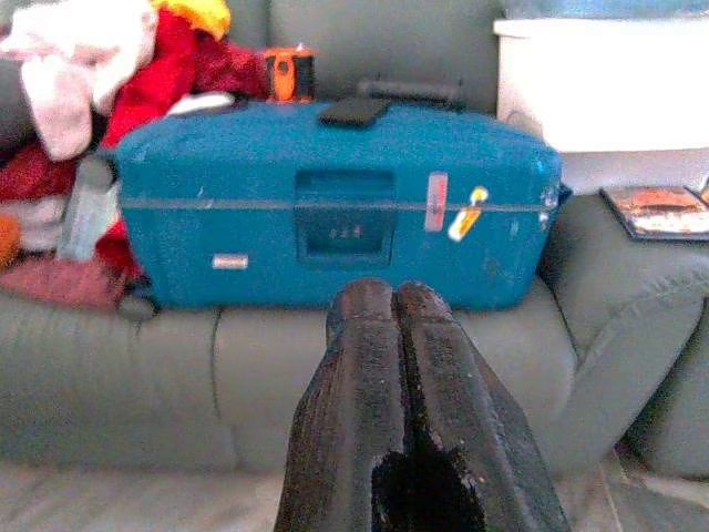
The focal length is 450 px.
**Please give distance of the surface at (183, 23) from the surface at (7, 112). (in cm) Just the number.**
33.3

**Work out how far the surface at (24, 45) is from the camera's viewpoint. (in cm) Just the number.**
81.3

**Say which is more distant from the camera: the surface at (537, 296) or the surface at (183, 23).**
surface at (183, 23)

**30 cm — is the surface at (205, 139) closer than that to the camera? (Y/N)**
N

**how far is it the surface at (243, 62) to the surface at (24, 45)
(in cm) Just the number.**
39.4

